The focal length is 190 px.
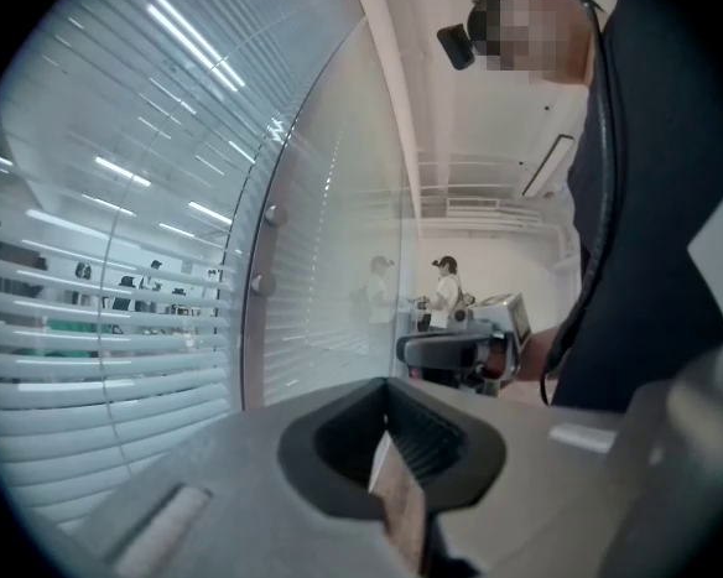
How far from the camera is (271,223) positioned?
0.726 feet

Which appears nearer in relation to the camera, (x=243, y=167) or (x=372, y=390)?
(x=372, y=390)

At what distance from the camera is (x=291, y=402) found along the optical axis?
0.078m

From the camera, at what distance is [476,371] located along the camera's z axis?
18.2cm

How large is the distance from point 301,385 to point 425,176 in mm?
3302

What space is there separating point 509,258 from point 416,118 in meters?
2.719

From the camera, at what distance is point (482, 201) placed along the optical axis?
2.403m

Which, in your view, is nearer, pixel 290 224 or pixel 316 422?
pixel 316 422

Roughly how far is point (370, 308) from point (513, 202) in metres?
3.334

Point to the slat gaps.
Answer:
(110, 296)

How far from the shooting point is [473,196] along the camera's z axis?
2.700m

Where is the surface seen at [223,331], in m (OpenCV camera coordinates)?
(-0.157, 0.048, 0.185)

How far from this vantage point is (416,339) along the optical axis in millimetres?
165

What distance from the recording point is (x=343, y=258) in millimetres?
456

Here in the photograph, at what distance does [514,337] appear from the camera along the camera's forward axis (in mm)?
174

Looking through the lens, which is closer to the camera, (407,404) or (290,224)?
(407,404)

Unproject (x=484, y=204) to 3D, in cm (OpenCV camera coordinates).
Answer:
(191.9, -132.9, 243.9)

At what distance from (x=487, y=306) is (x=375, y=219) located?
57.5cm
